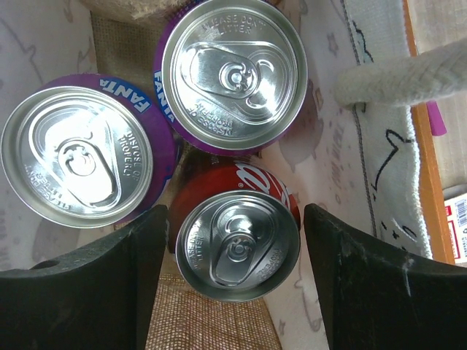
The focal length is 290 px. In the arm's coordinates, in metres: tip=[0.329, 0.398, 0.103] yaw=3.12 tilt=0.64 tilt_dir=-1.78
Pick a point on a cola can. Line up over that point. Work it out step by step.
Cola can: pixel (234, 237)
Going straight down, the gripper lands at: (236, 209)
Gap right in the picture: about -0.005 m
Gap up in the picture: about 0.002 m
Picture right, in the arm's axes = (cos(yaw), sin(yaw)) = (cos(3.12), sin(3.12)) = (-1.000, 0.022)
Picture up, in the arm's axes = (-sin(yaw), cos(yaw)) = (-0.022, -1.000)
Move = gap right * picture right + gap up * picture up = -0.005 * (-1.000, 0.022) + 0.002 * (-0.022, -1.000) = (0.005, -0.002) m
Goal = tip + move = (0.329, 0.398) + (0.005, -0.002) = (0.334, 0.396) m
Length of the move = sqrt(0.005^2 + (-0.002)^2) = 0.005 m
Lined up to begin with (within 0.02 m)? 0.005 < 0.02, so yes
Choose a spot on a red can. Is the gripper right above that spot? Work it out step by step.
Red can: pixel (209, 175)
Going straight down, the gripper lands at: (236, 209)
Gap right in the picture: about -0.014 m
Gap up in the picture: about 0.024 m
Picture right, in the arm's axes = (cos(yaw), sin(yaw)) = (cos(3.12), sin(3.12)) = (-1.000, 0.022)
Picture up, in the arm's axes = (-sin(yaw), cos(yaw)) = (-0.022, -1.000)
Move = gap right * picture right + gap up * picture up = -0.014 * (-1.000, 0.022) + 0.024 * (-0.022, -1.000) = (0.013, -0.024) m
Goal = tip + move = (0.329, 0.398) + (0.013, -0.024) = (0.342, 0.374) m
Length of the move = sqrt(0.013^2 + (-0.024)^2) = 0.027 m
Lined up (within 0.02 m)? 0.027 >= 0.02, so no
